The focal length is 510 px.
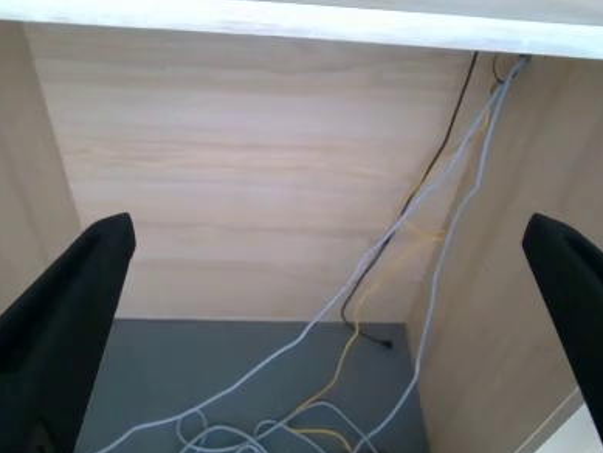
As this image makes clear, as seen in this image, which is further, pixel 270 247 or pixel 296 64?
pixel 270 247

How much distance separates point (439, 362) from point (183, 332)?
58.6 cm

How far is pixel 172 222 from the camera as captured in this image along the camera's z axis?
3.350 feet

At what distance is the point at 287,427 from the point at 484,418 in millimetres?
416

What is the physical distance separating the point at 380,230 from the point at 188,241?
39.3 centimetres

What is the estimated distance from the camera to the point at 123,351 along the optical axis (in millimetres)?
1179

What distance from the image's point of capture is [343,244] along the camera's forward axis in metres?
1.086

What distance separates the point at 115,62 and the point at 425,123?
1.677 ft

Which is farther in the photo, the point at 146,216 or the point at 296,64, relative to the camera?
the point at 146,216

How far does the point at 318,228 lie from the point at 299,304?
0.240 meters

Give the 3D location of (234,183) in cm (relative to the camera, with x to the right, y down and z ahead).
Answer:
(-12.2, -7.6, 96.8)

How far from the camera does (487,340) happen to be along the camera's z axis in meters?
0.859

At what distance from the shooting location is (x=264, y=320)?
4.113ft

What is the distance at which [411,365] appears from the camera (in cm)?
119.8

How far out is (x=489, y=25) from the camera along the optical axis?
0.899 feet

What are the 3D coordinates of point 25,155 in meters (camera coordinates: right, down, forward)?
(-0.409, -0.104, 0.772)

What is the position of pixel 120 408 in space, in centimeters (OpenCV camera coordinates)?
(-38.8, 39.4, 109.2)

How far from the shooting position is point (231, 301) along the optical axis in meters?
1.191

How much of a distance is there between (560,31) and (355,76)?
58.0cm

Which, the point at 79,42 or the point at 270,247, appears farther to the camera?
the point at 270,247

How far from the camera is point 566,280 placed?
0.114m

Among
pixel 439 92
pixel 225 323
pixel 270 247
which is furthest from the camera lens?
pixel 225 323

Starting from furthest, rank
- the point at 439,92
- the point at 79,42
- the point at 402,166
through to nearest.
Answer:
the point at 402,166 → the point at 439,92 → the point at 79,42
